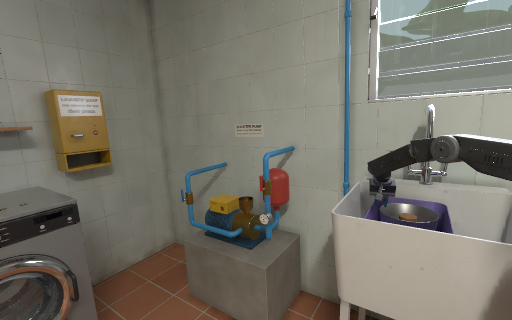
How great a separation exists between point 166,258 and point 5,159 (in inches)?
53.15

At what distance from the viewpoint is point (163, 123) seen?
2273 millimetres

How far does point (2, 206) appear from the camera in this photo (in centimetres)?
115.3

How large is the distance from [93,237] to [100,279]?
0.352m

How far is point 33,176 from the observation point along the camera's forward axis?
154.8cm

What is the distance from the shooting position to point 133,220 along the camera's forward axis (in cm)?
210.7

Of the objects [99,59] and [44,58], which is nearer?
[44,58]

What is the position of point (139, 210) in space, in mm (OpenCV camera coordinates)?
(-1027, 445, 2148)

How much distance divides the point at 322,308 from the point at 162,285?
1161 mm

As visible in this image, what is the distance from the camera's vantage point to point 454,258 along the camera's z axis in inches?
26.36

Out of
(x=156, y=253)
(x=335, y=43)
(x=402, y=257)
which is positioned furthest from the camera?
(x=156, y=253)

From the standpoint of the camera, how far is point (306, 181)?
1.551 m

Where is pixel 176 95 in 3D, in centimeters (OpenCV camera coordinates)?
(-68.7, -55.8, 210.8)

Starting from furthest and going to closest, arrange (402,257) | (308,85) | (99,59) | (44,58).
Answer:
(99,59)
(44,58)
(308,85)
(402,257)

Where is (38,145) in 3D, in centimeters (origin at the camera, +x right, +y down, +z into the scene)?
(-139.2, -9.3, 156.1)

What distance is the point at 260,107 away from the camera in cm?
165.2

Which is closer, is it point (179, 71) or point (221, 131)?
point (221, 131)

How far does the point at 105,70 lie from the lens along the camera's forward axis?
1863 millimetres

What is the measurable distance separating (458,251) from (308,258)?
1.076m

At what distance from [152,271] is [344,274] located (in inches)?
67.61

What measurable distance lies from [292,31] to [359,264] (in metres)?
1.280

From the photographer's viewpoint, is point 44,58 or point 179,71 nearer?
point 44,58

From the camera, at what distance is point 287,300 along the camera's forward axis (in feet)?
5.007
